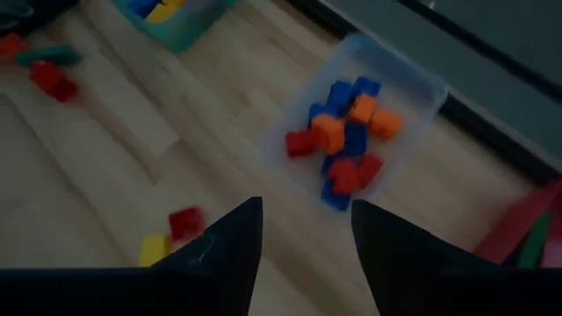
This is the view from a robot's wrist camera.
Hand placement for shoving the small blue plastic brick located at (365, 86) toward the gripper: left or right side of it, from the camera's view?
right
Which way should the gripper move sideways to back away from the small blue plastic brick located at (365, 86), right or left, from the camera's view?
left
